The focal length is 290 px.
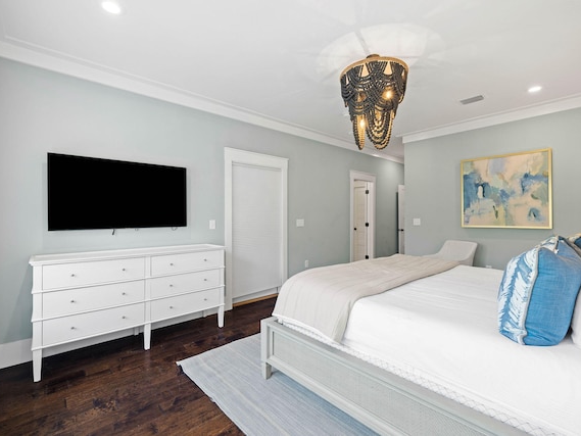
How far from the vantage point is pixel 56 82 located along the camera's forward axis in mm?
2666

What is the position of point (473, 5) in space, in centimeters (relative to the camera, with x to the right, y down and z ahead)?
(122, -142, 193)

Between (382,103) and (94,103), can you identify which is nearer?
(382,103)

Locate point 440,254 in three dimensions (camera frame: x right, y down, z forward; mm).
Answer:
(2229, 545, 4295)

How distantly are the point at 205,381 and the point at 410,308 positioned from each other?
159 cm

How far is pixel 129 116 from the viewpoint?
10.0 ft

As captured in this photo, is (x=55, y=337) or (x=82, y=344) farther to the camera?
(x=82, y=344)

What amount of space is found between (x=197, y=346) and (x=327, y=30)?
2.92 metres

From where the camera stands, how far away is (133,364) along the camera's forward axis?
97.8 inches

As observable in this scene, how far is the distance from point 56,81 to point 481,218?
518 cm

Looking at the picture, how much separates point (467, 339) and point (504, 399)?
24cm

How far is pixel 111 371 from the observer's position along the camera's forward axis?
237 cm

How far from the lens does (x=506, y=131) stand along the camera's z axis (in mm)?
3969

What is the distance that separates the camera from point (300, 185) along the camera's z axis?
186 inches

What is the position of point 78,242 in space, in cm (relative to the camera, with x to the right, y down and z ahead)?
(-196, 23, 276)

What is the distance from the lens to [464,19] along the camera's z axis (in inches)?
81.5

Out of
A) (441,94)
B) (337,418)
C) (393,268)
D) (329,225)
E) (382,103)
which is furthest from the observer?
(329,225)

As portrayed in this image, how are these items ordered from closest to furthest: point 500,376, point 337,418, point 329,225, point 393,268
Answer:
point 500,376 → point 337,418 → point 393,268 → point 329,225

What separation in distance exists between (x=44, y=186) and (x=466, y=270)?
3.87m

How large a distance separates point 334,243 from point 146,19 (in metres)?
4.07

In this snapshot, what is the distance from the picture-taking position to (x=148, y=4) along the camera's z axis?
1.97 metres

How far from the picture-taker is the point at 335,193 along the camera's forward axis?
5263mm

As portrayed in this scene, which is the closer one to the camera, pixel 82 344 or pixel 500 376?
pixel 500 376
